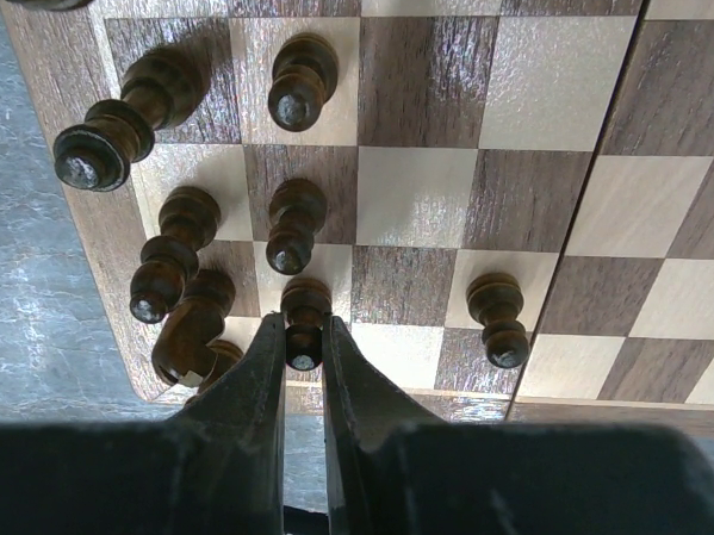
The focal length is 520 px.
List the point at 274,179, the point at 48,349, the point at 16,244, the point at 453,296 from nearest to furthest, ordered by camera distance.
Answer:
the point at 274,179, the point at 453,296, the point at 16,244, the point at 48,349

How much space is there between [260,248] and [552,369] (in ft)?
0.35

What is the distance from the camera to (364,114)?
12.6cm

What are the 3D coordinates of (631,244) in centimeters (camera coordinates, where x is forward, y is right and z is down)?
(14.7, 7.5, -0.6)

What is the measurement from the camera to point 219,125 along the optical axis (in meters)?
0.13

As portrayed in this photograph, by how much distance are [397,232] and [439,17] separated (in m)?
0.06

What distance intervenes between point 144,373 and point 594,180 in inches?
6.41

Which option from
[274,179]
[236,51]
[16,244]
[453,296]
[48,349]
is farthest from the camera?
[48,349]

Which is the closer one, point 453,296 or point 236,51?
point 236,51

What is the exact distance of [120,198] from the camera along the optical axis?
0.14 m

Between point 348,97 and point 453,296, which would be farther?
point 453,296

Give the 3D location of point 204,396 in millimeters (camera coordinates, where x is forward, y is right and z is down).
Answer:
(88, -27, 23)

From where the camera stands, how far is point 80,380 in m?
0.23

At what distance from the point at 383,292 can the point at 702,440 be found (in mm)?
180

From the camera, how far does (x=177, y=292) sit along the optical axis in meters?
0.12

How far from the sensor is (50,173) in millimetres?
165

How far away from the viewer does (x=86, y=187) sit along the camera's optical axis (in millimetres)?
86

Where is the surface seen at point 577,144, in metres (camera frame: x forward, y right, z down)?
(0.130, 0.053, -0.030)

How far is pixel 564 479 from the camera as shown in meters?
0.03

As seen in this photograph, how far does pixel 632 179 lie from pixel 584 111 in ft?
0.08

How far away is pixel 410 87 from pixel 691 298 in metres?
0.11

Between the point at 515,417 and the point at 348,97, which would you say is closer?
the point at 348,97

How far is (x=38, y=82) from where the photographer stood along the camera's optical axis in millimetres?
122
